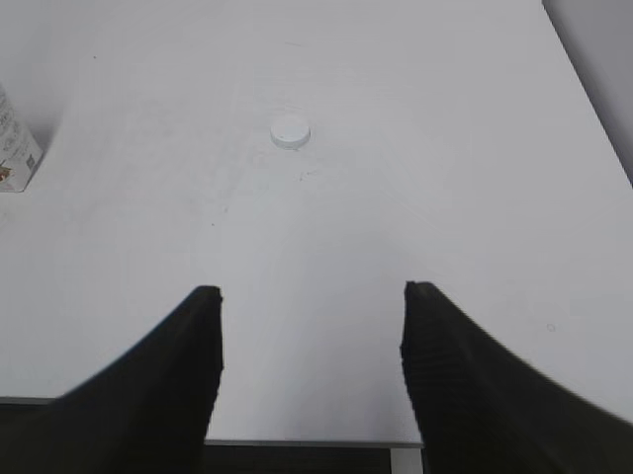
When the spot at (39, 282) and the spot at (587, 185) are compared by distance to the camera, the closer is the spot at (39, 282).
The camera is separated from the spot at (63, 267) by 38.6 centimetres.
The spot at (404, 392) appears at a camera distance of 33.7 centimetres.
